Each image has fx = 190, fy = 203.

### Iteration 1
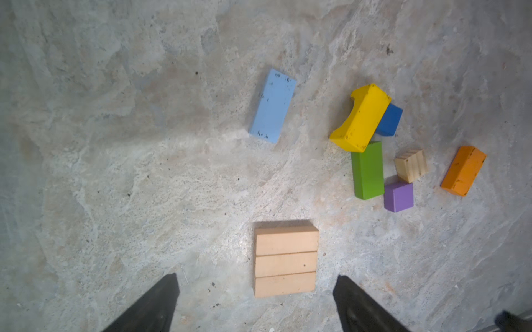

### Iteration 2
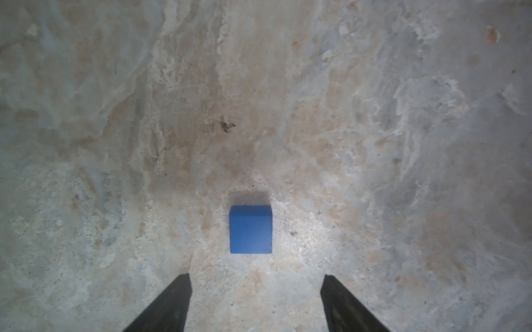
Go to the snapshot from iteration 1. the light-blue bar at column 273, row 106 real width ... 2.9 cm.
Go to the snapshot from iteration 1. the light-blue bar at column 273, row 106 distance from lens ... 18.2 cm.
